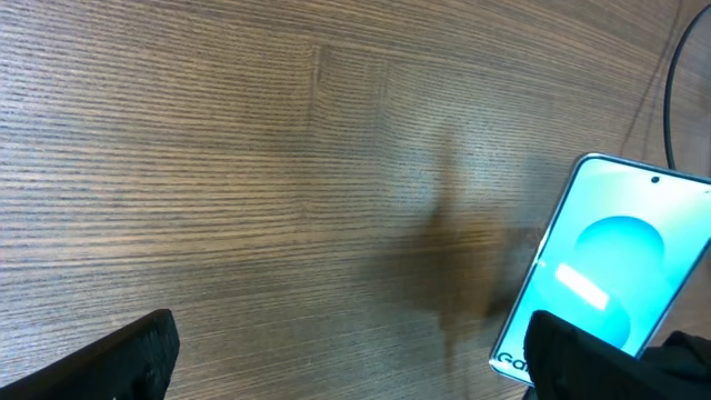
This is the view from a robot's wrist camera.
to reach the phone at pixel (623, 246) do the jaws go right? yes
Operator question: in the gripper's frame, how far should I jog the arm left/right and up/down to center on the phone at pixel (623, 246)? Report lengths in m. right by 0.129 meters, down by 0.022 meters
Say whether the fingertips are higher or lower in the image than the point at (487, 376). higher
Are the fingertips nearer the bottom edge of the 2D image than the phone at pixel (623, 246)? yes
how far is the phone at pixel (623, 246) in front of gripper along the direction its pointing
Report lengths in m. approx. 0.073 meters
